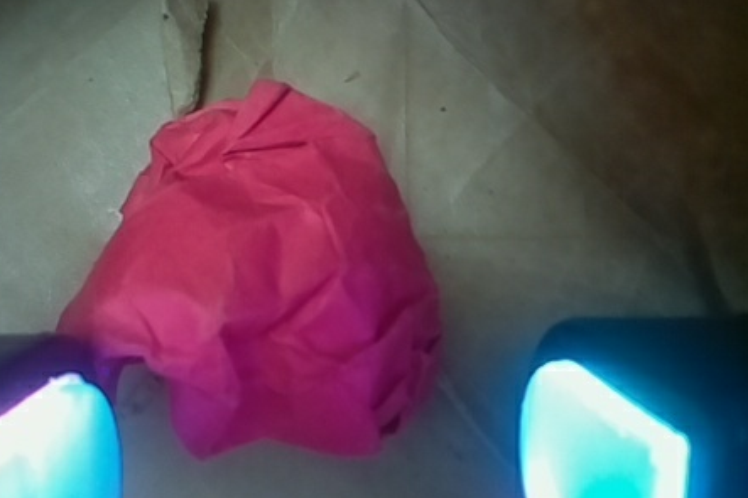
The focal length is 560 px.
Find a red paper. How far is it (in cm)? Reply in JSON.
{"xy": [264, 274], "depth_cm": 6.7}
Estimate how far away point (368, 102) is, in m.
0.117
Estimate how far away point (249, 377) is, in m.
0.067
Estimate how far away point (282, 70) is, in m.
0.116
